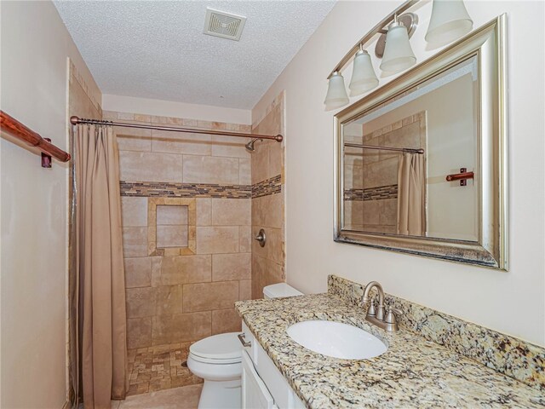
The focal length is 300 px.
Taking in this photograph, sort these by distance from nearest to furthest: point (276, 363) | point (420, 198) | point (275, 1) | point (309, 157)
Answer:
point (276, 363) → point (420, 198) → point (275, 1) → point (309, 157)

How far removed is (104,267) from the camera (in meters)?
2.05

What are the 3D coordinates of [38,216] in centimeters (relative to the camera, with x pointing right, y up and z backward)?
(-113, -6, -147)

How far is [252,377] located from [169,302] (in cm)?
201

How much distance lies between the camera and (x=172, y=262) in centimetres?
300

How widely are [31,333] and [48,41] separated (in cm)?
145

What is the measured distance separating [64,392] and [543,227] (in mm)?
2417

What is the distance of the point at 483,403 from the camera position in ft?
2.24

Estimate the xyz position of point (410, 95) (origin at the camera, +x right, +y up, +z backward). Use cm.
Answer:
(53, 41, -116)

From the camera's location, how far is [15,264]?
4.12ft

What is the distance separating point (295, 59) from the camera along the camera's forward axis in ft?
7.08

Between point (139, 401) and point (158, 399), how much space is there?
0.13 metres

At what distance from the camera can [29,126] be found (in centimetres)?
138

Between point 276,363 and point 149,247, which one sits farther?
point 149,247

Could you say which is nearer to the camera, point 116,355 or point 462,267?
point 462,267

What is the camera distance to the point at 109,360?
2.06 m

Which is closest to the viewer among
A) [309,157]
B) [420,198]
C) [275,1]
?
[420,198]

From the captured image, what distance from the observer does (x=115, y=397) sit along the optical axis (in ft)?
7.00

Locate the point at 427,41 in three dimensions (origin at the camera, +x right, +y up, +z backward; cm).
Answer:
(50, 53, -98)

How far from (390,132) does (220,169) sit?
2162 millimetres

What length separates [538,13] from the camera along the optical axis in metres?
0.75

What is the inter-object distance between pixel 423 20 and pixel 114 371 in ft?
8.78

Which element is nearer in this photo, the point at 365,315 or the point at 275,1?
the point at 365,315
